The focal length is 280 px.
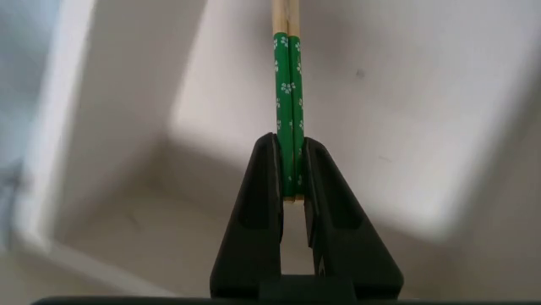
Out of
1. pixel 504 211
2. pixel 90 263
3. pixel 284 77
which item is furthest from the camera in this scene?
pixel 504 211

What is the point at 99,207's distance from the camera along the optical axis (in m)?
0.213

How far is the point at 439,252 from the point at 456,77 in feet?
0.581

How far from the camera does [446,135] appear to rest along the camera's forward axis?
0.874 ft

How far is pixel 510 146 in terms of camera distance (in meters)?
0.260

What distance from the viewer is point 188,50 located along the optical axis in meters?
0.261

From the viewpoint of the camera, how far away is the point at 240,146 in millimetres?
291

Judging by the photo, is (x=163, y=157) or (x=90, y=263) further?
(x=163, y=157)

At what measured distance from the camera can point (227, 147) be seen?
292 mm

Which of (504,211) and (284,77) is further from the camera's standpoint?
(504,211)

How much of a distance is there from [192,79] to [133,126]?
8.5 cm

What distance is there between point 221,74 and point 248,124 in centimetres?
5.7

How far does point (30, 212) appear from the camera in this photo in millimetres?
171

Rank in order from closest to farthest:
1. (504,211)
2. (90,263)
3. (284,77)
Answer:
(284,77) → (90,263) → (504,211)

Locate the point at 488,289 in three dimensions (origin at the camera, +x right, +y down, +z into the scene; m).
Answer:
(0.190, 0.119, 0.237)

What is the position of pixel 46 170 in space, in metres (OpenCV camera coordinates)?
(-0.129, 0.012, 0.161)

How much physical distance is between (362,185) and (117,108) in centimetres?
22.9

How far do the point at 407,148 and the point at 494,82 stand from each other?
9.8 cm

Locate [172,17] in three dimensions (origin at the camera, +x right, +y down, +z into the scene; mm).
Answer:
(-76, -105, 217)

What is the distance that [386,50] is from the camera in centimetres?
26.1

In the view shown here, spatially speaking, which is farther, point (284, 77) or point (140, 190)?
point (140, 190)

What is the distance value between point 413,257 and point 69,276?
304mm

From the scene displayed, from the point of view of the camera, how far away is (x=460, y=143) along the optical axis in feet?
0.874
